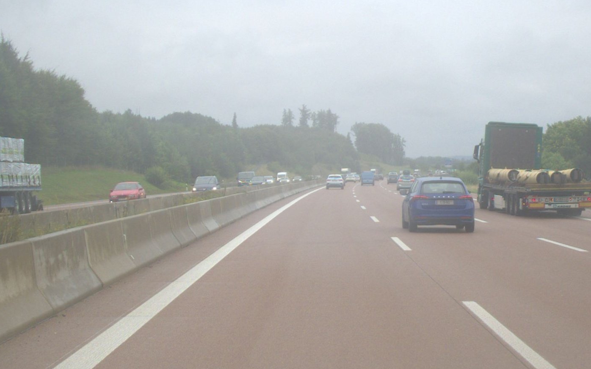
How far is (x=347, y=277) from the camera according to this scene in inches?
846

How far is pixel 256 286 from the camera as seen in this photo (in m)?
19.5

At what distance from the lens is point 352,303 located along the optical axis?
1714 cm

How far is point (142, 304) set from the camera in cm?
1688

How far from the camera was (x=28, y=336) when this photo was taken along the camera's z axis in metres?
13.4

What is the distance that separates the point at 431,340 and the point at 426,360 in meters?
1.29

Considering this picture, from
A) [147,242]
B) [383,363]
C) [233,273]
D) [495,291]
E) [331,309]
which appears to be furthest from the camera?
[147,242]

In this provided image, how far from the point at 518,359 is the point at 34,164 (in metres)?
61.6

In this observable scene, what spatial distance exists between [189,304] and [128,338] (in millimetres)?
3547

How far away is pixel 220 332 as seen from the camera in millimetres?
13984

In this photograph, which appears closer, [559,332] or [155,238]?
[559,332]

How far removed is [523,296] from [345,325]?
14.0 feet

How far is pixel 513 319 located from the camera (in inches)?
600

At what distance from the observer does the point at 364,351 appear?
40.7 feet

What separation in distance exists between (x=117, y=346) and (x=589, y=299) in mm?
7193

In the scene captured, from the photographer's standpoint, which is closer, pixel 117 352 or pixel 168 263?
pixel 117 352

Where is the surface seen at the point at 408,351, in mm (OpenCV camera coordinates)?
(981, 1443, 12532)

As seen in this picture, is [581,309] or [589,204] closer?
[581,309]

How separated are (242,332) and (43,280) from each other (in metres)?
2.48

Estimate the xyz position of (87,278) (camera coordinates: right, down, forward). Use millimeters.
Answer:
(-2554, 1149, 17910)

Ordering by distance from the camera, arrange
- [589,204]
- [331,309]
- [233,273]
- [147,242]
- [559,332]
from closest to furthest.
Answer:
[559,332] < [331,309] < [233,273] < [147,242] < [589,204]

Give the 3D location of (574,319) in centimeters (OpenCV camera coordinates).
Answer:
(296, 143, 1532)

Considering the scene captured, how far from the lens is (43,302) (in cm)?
1479
